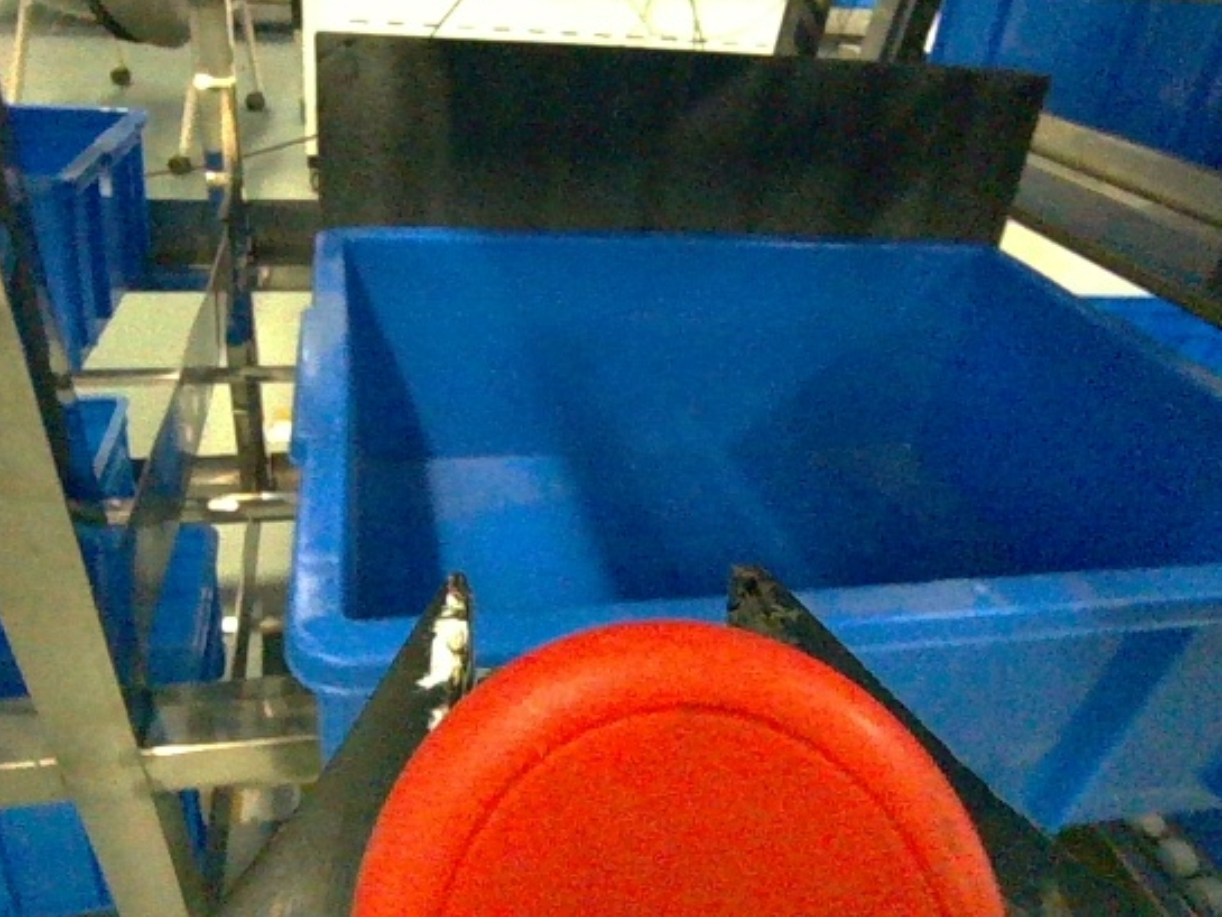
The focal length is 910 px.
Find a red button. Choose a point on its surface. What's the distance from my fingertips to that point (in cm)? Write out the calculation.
Where the fingertips would meet: pixel (603, 601), depth ≈ 10.0 cm
Red button: pixel (671, 781), depth ≈ 6.0 cm
Forward = object depth - fingertip depth = 6.0 - 10.0 = -4.0 cm
Right of the fingertips ≈ 0.1 cm
Down from the fingertips ≈ 0.3 cm
Total distance = sqrt(forward^2 + right^2 + down^2) = sqrt((-4.0)^2 + 0.1^2 + 0.3^2) = 4.0 cm
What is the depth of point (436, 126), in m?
0.547
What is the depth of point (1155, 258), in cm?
68.8
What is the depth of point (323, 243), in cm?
53.4
